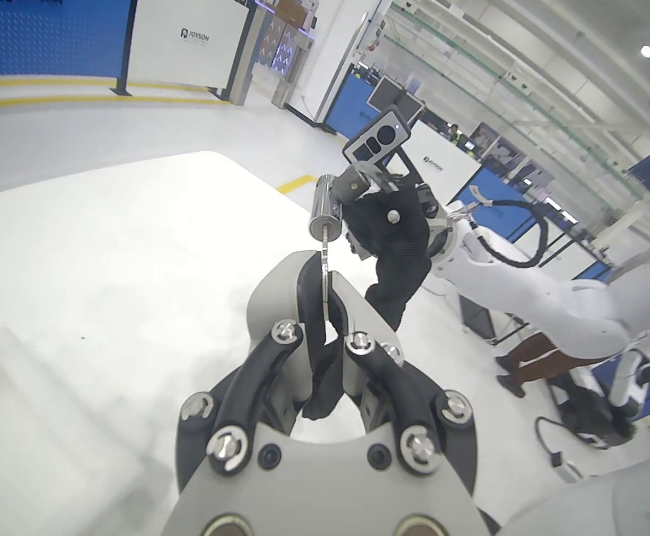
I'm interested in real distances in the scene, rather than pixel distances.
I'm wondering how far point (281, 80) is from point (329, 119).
Approximately 36.6 in.
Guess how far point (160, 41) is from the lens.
I'd say 87.1 in.
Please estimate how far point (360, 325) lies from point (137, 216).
Around 17.0 in, point to point.
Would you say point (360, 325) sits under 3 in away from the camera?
no
